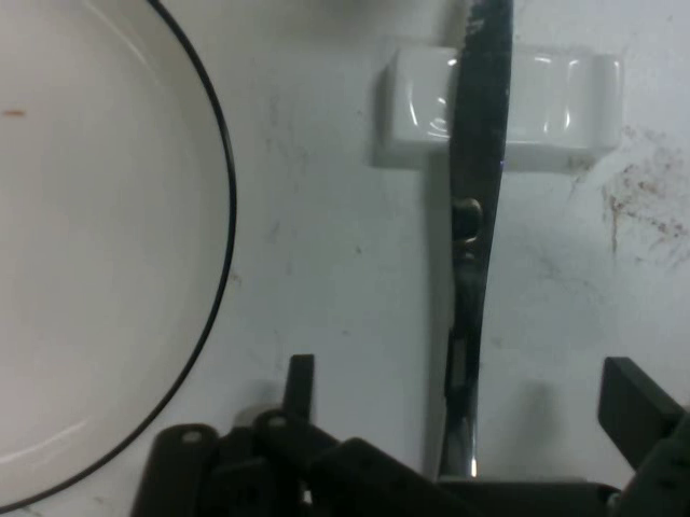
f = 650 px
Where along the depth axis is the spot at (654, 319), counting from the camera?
Around 8.6 inches
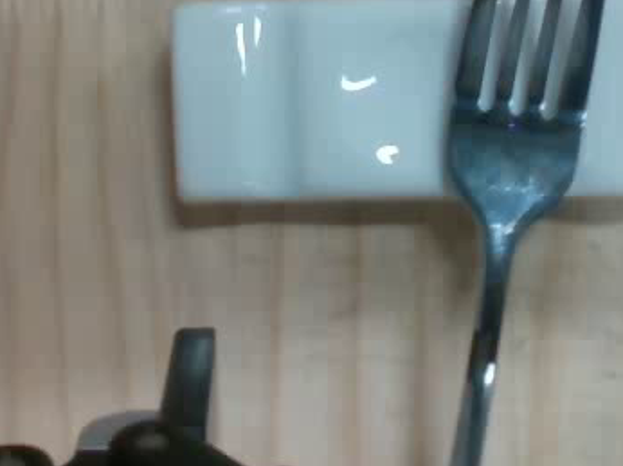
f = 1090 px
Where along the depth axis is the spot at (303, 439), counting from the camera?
Around 10.2 inches
